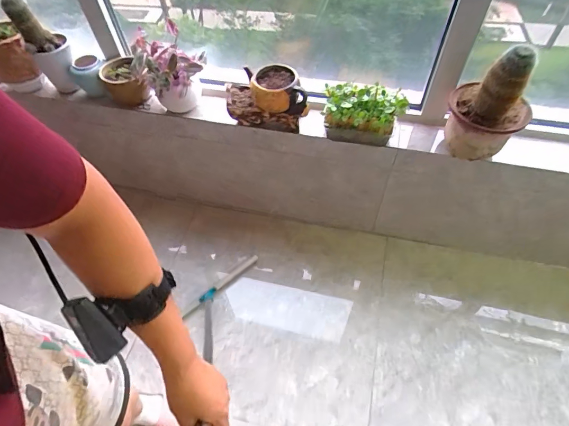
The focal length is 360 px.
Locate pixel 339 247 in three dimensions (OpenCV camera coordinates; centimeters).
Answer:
(21.5, 13.5, 143.2)

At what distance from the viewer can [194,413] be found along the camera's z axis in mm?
436

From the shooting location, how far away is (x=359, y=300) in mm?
1333

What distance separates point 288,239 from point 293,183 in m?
0.234

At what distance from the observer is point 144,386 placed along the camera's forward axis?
3.727 feet

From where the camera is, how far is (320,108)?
47.77 inches

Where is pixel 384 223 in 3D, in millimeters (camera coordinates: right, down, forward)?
(389, 43, 1419)

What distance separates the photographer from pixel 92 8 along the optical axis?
1.108 meters

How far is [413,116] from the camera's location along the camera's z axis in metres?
1.182

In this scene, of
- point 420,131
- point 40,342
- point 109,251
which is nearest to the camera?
point 109,251

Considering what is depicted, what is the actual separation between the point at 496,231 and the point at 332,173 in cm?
62.5

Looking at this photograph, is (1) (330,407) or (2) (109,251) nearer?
(2) (109,251)

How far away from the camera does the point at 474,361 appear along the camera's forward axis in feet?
3.876

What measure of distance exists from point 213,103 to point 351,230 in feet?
2.369

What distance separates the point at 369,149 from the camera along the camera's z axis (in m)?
1.144

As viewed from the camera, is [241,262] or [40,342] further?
[241,262]

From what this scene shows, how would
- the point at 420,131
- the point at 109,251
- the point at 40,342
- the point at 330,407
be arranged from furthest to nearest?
the point at 420,131, the point at 330,407, the point at 40,342, the point at 109,251

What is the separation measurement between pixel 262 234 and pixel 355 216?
38.0 centimetres

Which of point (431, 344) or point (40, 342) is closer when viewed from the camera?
point (40, 342)

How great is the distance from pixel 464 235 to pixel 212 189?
100.4 centimetres

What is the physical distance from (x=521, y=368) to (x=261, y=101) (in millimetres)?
1174

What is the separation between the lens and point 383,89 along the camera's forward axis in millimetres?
1061

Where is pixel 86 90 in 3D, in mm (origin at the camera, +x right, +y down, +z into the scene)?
(-667, -412, 1222)
